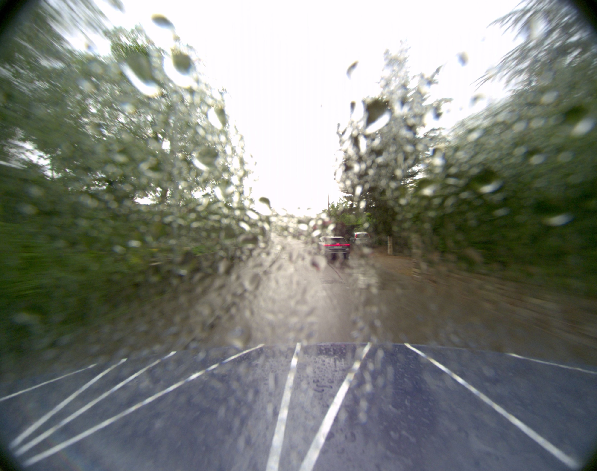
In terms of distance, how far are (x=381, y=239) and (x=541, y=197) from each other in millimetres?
18303

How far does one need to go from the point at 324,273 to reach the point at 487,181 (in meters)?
6.71

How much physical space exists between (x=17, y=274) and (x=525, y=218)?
780 centimetres

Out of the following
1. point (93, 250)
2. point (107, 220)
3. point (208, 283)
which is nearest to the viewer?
point (93, 250)

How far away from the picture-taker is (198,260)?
694 cm

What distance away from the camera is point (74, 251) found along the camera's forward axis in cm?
499

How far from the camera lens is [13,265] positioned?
256 cm

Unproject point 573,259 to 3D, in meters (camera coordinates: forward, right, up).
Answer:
(2.67, 3.50, -0.27)

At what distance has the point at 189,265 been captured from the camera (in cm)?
627

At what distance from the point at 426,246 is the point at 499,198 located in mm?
2701

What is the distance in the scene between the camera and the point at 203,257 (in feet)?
25.3

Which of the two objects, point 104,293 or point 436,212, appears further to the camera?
point 436,212

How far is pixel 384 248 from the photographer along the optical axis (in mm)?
18896

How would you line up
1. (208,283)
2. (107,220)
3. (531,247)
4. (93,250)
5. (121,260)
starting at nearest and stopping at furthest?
(531,247) < (121,260) < (93,250) < (208,283) < (107,220)

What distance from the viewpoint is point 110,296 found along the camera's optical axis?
369 cm

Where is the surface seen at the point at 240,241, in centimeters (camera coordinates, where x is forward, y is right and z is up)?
(1383, -390, -25)

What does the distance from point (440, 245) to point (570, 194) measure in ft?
9.47

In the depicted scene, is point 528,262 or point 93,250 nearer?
point 528,262

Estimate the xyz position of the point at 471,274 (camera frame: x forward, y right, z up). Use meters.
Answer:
(4.45, 3.65, -0.77)

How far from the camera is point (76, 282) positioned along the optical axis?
3269 millimetres

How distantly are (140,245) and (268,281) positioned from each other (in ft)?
17.3

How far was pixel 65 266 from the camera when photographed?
350 centimetres

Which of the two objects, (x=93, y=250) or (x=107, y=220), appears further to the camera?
(x=107, y=220)
